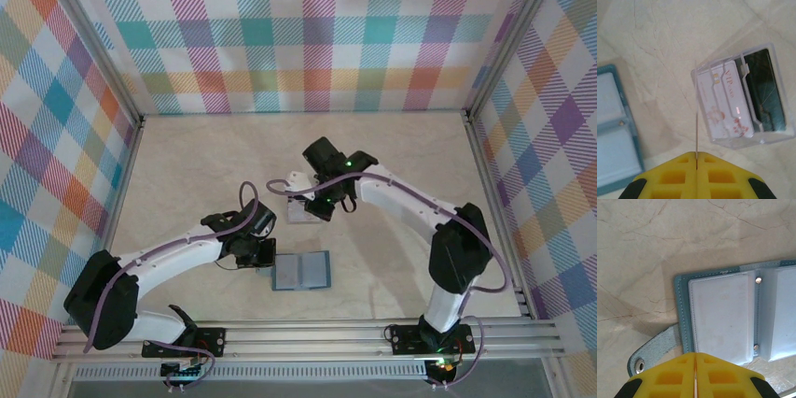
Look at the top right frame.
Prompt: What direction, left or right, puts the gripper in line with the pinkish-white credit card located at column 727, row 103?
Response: Right

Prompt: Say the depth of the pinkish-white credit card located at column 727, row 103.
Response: 19.3 cm

